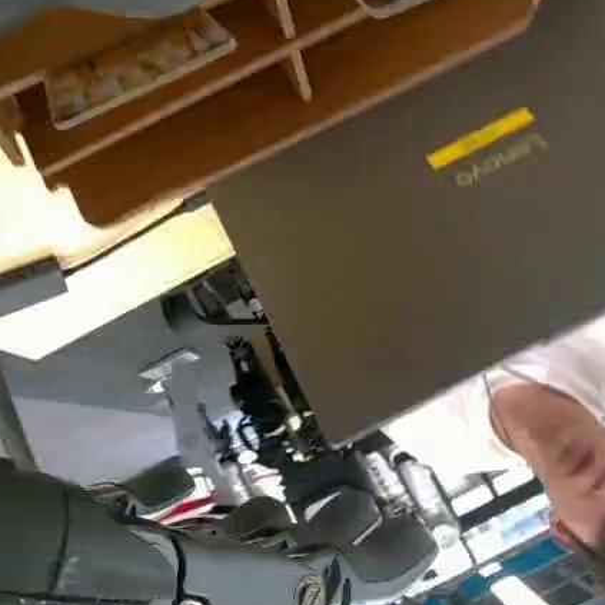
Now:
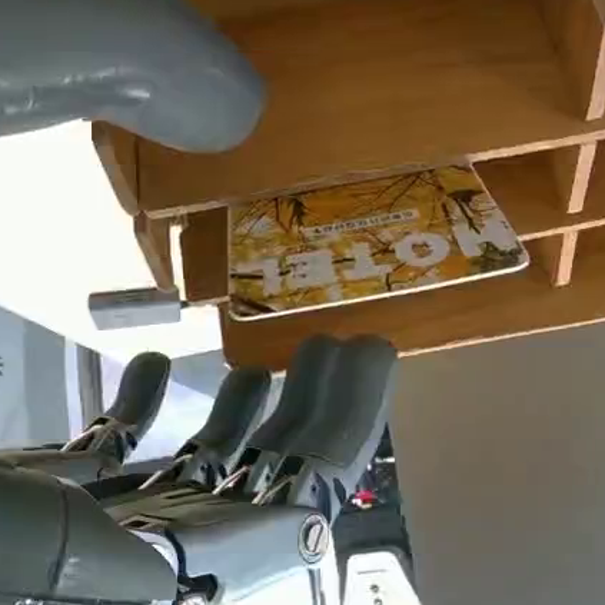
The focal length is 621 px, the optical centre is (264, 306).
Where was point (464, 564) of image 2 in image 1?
[338, 377]
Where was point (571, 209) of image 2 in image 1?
[288, 35]
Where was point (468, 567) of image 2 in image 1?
[341, 378]
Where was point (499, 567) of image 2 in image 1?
[364, 370]
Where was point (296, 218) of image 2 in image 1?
[90, 69]
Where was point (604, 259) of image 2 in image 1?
[334, 76]
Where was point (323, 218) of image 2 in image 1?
[108, 64]
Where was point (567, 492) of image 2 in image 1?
[401, 301]
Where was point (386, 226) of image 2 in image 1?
[149, 55]
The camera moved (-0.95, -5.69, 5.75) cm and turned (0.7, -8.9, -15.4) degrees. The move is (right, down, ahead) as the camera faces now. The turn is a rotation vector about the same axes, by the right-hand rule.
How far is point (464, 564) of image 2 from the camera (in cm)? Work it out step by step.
Match in image 1: (338, 377)
Lens distortion: small
Without the rotation = (338, 377) rotated by (-0.7, 8.9, 15.4) degrees = (414, 418)
Parallax in y = 418 − 564 = -146 px
Pixels from centre = 418 − 306 = 112 px
Depth = (focal length × move down − pixels from centre × move ahead) / parallax = (621 × (-5.69) − 112 × 5.75) / (-146) = (-3533.49 − 644) / (-146) = -4177.49 / (-146) = 28.6 cm
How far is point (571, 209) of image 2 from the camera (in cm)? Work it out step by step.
Match in image 1: (288, 35)
Lens distortion: small
Without the rotation = (288, 35) rotated by (-0.7, 8.9, 15.4) degrees = (457, 66)
Parallax in y = 66 − 209 = -143 px
Pixels from centre = 66 − 306 = -240 px
Depth = (focal length × move down − pixels from centre × move ahead) / parallax = (621 × (-5.69) − (-240) × 5.75) / (-143) = (-3533.49 − (-1380)) / (-143) = -2153.49 / (-143) = 15.1 cm
